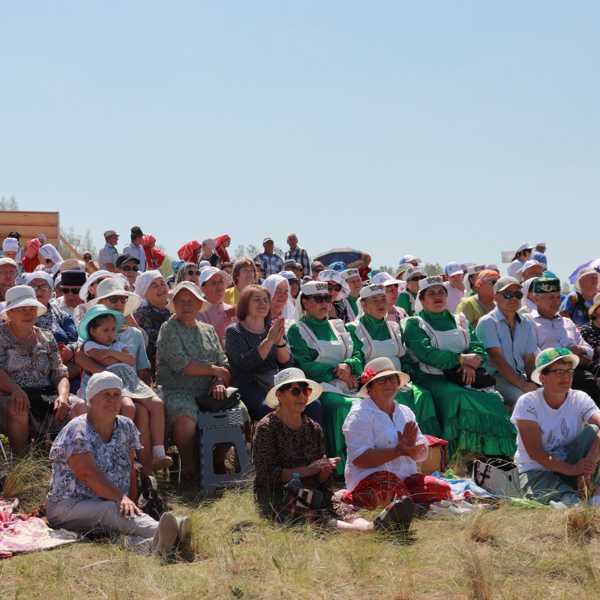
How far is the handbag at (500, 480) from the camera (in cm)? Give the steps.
Edge pixels: (472, 478), (519, 478)
Actual size ≈ 34.4 cm
Apparent size = 519 − 472 = 47 px
Focal length ≈ 760 px
Depth = focal length × actual size ÷ apparent size = 760 × 34.4 ÷ 47 = 556.3 cm
